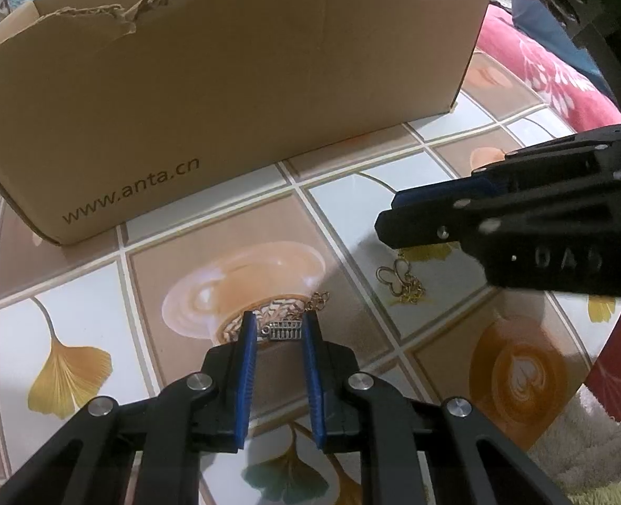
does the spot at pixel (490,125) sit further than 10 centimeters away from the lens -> yes
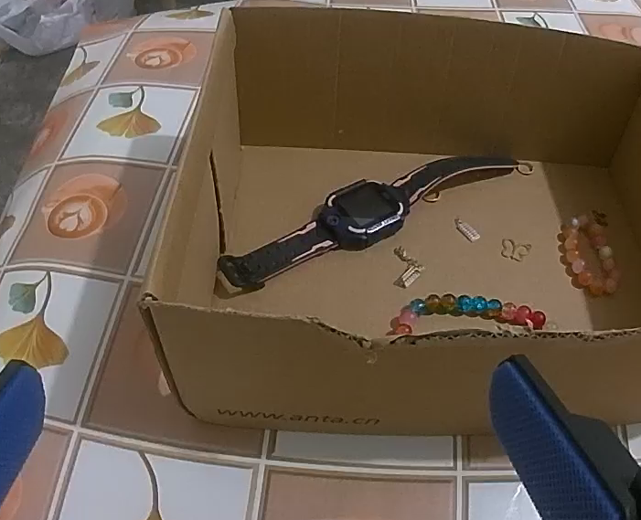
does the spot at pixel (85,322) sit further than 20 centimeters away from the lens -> yes
